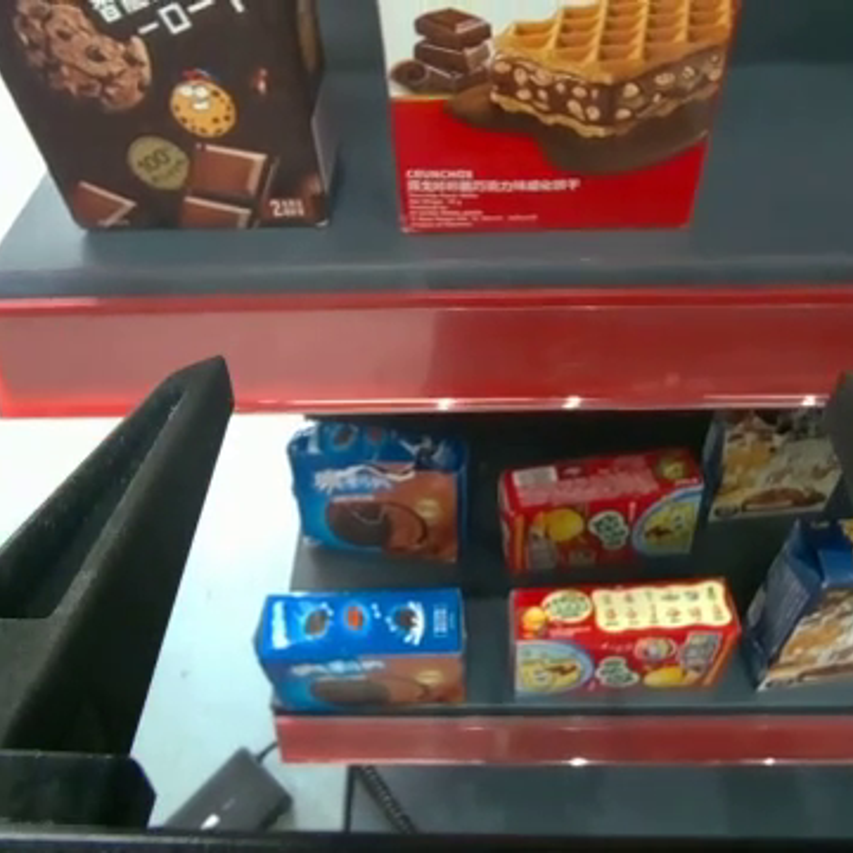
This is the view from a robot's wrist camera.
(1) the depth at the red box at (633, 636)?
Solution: Maybe 50.8 cm.
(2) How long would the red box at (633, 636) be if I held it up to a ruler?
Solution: Maybe 14.7 cm.
